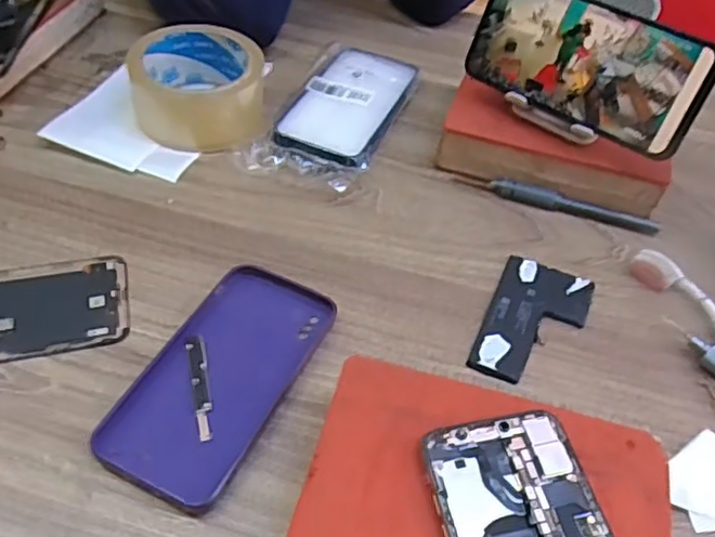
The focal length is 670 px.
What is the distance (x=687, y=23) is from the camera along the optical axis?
40.90 inches

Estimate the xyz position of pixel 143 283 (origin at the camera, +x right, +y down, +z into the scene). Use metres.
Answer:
(-0.132, 0.009, 0.414)

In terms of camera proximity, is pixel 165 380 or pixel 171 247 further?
pixel 171 247

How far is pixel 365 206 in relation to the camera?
1.556 feet

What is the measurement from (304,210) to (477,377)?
0.548ft

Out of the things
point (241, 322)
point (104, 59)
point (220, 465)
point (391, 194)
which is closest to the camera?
point (220, 465)

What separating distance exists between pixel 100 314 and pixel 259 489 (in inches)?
5.65

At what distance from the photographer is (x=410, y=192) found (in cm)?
48.9

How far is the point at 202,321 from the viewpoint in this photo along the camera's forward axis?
1.278 ft

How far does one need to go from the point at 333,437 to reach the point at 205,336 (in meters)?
0.109

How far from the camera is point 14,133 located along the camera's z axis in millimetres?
496

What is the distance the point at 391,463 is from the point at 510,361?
0.117 m

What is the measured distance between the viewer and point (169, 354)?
372 mm

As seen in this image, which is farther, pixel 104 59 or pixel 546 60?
pixel 104 59

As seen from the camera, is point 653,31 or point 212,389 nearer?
point 212,389

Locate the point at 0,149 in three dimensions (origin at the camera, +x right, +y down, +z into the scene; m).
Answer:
(-0.256, -0.085, 0.483)

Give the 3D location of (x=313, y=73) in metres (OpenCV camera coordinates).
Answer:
(-0.036, -0.161, 0.553)

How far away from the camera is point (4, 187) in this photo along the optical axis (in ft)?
1.508

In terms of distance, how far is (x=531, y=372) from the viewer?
1.280ft

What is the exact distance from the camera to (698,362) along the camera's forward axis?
15.75 inches

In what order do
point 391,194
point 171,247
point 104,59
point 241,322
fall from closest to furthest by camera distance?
point 241,322 < point 171,247 < point 391,194 < point 104,59

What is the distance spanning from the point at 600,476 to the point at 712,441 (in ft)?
0.326

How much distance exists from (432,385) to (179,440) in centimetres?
13.2
